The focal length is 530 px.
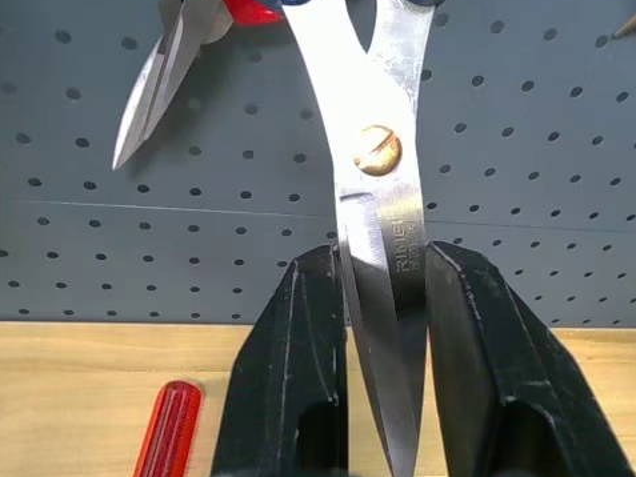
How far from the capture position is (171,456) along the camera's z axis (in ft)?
0.861

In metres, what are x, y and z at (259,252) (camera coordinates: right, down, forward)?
(-0.032, 0.007, 0.289)

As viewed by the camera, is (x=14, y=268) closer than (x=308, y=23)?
No

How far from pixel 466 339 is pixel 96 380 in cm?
27.1

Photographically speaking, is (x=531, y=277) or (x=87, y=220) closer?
(x=87, y=220)

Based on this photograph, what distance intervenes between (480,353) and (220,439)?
35mm

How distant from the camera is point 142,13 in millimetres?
193

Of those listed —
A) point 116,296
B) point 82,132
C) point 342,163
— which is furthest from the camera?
point 116,296

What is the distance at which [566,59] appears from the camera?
21.6cm

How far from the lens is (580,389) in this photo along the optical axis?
0.219 ft

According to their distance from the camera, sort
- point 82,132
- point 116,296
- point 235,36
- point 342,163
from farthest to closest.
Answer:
point 116,296 > point 82,132 > point 235,36 > point 342,163

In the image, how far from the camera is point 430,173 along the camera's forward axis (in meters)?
0.257

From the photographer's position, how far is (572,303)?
344mm

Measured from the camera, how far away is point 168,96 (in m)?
0.209

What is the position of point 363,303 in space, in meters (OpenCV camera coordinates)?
(0.009, 0.013, 0.104)

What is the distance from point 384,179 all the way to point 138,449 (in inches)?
9.24

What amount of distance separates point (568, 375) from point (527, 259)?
0.845ft

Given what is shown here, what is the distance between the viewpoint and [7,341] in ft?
1.010

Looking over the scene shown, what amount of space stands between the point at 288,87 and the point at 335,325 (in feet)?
0.536

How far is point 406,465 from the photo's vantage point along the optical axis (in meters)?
0.119

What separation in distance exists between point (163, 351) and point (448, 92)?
215 millimetres

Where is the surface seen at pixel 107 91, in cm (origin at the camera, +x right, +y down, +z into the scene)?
(-8.6, -6.0, 21.5)

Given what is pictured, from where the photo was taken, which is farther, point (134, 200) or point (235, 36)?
point (134, 200)
